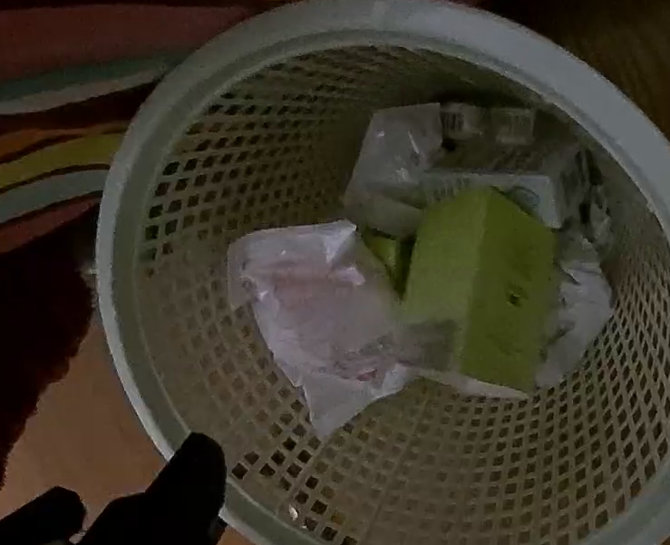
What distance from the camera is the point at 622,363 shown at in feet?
0.80

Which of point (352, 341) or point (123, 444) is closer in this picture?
point (352, 341)

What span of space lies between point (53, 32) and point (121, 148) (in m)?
0.09

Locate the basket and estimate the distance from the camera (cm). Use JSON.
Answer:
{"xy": [297, 49], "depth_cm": 15.4}

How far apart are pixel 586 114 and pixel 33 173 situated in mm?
201

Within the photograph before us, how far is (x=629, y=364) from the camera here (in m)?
0.23

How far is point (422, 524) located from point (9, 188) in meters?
0.24

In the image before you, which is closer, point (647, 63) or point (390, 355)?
point (390, 355)

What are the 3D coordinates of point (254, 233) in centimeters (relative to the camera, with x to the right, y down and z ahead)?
(-3.9, -1.8, 26.3)

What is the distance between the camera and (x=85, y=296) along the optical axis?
389 millimetres

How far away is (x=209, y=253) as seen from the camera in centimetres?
26.6

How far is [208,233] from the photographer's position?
0.850ft

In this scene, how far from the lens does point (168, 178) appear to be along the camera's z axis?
21.1cm

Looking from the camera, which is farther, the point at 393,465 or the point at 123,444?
the point at 123,444

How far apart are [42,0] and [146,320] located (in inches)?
6.62

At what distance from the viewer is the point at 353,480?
27.6cm

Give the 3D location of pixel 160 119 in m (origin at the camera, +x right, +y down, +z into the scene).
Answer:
(-0.060, -0.051, 0.177)

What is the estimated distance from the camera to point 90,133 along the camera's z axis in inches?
7.41
